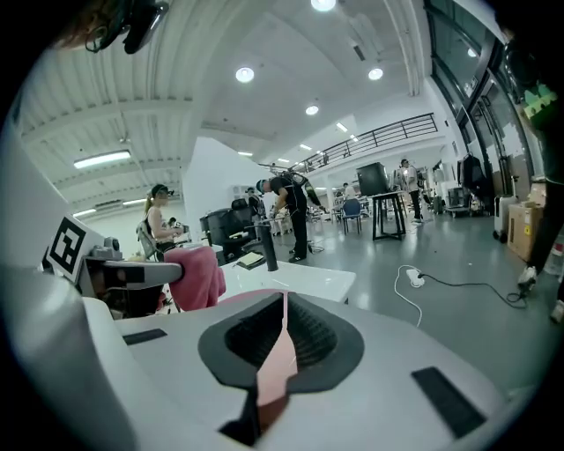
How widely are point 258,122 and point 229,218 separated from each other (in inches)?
181.20

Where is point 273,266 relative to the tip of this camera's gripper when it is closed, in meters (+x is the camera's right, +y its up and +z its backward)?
(-0.040, -0.093, -0.403)

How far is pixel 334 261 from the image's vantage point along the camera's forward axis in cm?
168.7

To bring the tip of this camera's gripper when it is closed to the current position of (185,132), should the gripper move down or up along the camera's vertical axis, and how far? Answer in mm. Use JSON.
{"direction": "up", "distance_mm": 1710}

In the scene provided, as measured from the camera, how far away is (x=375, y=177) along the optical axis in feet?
5.69

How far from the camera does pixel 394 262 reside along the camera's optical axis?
1.20m

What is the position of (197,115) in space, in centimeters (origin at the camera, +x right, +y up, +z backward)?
(-127.1, 164.3, -138.2)

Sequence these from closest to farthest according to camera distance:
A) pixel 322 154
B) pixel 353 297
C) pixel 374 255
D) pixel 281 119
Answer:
pixel 353 297, pixel 374 255, pixel 281 119, pixel 322 154

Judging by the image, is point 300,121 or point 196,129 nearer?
point 196,129

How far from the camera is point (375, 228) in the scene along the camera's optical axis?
1.98 meters

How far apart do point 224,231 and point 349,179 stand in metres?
4.97

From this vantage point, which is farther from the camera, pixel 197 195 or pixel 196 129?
pixel 197 195

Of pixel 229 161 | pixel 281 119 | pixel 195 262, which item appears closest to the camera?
pixel 195 262

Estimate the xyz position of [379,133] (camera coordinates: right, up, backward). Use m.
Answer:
(3.470, 3.553, -3.728)

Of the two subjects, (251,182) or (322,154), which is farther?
(322,154)

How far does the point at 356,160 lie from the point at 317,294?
5727 millimetres

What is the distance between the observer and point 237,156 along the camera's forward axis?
3639mm

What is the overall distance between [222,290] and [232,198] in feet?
11.78

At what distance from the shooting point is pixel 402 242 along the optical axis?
5.314ft

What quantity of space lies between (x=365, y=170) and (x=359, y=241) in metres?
1.19

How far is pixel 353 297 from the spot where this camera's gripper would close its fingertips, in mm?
1103

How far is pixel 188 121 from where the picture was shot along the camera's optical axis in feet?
4.74

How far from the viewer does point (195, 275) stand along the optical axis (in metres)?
0.17

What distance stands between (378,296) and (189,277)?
45.84 inches

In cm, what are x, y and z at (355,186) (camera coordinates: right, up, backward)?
(268.7, 165.0, -468.4)

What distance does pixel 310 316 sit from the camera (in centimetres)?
7.6

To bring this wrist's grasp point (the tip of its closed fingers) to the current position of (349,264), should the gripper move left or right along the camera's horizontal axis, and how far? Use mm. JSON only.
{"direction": "right", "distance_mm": 767}
